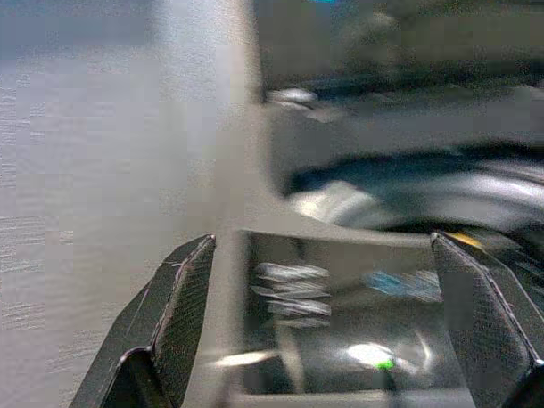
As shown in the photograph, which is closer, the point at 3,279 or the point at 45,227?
the point at 3,279

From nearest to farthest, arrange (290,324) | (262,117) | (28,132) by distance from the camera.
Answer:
(290,324) < (28,132) < (262,117)

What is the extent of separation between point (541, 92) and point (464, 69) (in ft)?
0.298

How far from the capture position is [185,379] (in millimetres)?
83

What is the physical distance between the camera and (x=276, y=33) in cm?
41.9

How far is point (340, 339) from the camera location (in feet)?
0.550

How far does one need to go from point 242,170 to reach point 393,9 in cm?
27.9

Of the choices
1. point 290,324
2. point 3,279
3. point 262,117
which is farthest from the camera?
point 262,117

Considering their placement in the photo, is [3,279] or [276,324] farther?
[3,279]

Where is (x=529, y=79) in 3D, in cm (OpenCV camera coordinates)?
(31.2, -15.1, 43.0)

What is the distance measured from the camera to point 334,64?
1.457 feet

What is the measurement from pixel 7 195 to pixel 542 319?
291 mm

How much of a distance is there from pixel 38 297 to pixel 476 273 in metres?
0.287

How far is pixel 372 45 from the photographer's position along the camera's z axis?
436 millimetres

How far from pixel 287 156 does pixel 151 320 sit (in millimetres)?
394

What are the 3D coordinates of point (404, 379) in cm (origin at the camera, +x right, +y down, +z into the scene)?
(5.7, 7.5, 15.4)

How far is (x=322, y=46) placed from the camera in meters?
0.432

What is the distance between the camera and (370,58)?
443 millimetres

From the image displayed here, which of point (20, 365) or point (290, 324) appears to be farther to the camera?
point (20, 365)

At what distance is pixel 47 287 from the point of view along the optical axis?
0.894 feet

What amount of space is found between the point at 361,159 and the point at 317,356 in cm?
35.7

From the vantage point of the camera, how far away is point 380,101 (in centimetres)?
44.0

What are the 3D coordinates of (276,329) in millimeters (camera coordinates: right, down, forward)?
(2, 60, 175)
